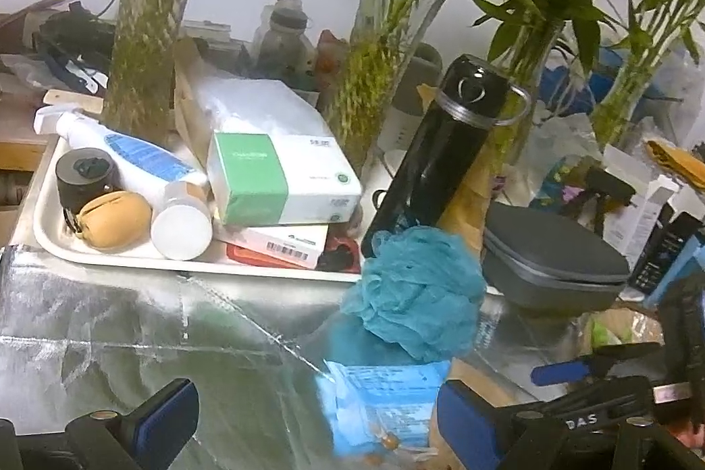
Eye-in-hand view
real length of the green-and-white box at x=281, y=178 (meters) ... 0.136
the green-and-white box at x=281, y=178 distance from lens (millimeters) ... 439
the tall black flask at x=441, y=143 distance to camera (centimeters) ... 44.0
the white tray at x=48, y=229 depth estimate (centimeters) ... 39.8
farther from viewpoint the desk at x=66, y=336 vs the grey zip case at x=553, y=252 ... grey zip case
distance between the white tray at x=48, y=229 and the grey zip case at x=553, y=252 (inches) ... 20.5
